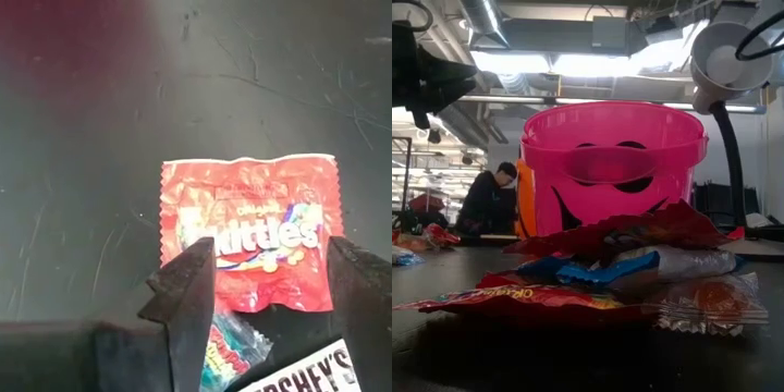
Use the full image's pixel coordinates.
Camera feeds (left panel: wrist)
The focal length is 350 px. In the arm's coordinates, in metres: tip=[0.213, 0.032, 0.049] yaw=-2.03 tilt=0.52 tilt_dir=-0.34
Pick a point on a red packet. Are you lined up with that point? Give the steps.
Red packet: at (252, 230)
Where the gripper would land: (271, 252)
Offset right in the picture ≈ -0.009 m
Offset up in the picture ≈ 0.010 m
Picture right, in the arm's axes = (cos(yaw), sin(yaw)) = (cos(-2.03), sin(-2.03)) = (-0.443, -0.896)
Picture up, in the arm's axes = (-sin(yaw), cos(yaw)) = (0.896, -0.443)
Move = offset right × picture right + offset up × picture up = -0.009 × (-0.443, -0.896) + 0.010 × (0.896, -0.443) = (0.013, 0.004) m
Goal = tip + move = (0.213, 0.032) + (0.013, 0.004) = (0.226, 0.036) m
Distance to move = √(0.013² + 0.004²) = 0.014 m
Lined up (within 0.02 m)? 0.014 < 0.02, so yes
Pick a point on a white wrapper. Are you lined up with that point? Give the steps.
White wrapper: at (312, 373)
Where the gripper would land: (271, 252)
Offset right in the picture ≈ 0.018 m
Offset up in the picture ≈ -0.054 m
Picture right, in the arm's axes = (cos(yaw), sin(yaw)) = (cos(-2.03), sin(-2.03)) = (-0.443, -0.896)
Picture up, in the arm's axes = (-sin(yaw), cos(yaw)) = (0.896, -0.443)
Move = offset right × picture right + offset up × picture up = 0.018 × (-0.443, -0.896) + (-0.054) × (0.896, -0.443) = (-0.056, 0.008) m
Goal = tip + move = (0.213, 0.032) + (-0.056, 0.008) = (0.157, 0.040) m
Distance to move = √((-0.056)² + 0.008²) = 0.057 m
Lined up (within 0.02 m)? 0.057 ≥ 0.02, so no
